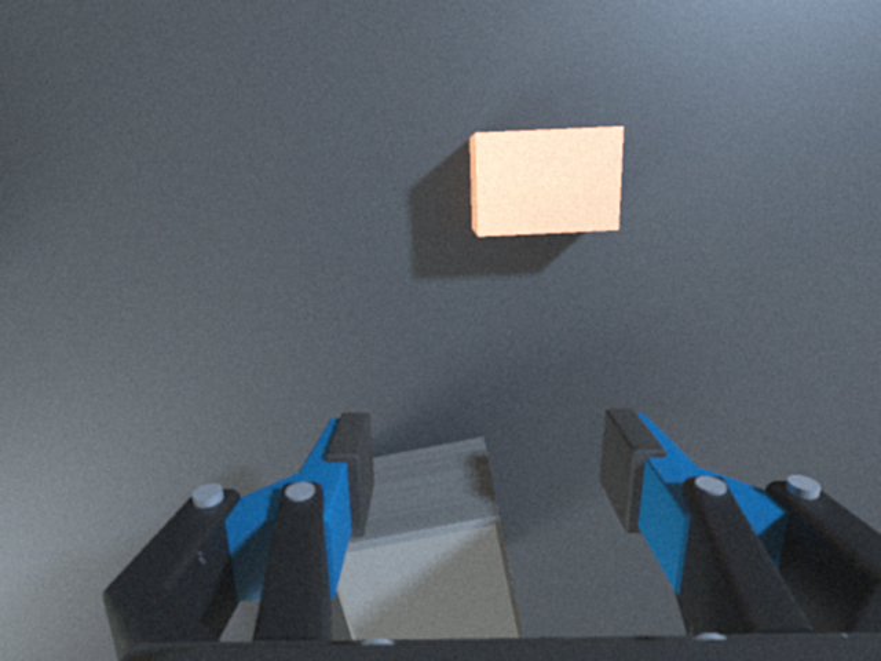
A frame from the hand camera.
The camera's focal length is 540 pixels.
The gripper's remaining advance to be level with point (x=653, y=320) is 4 centimetres.
Seen from the camera, point (x=708, y=17) lies at a depth of 14 centimetres.
Your fingertips get to the block at pixel (x=545, y=181) if you move the hand 1 centimetre to the right, 6 centimetres up and 2 centimetres forward.
To be level with point (x=834, y=108), the gripper must still advance 4 centimetres.
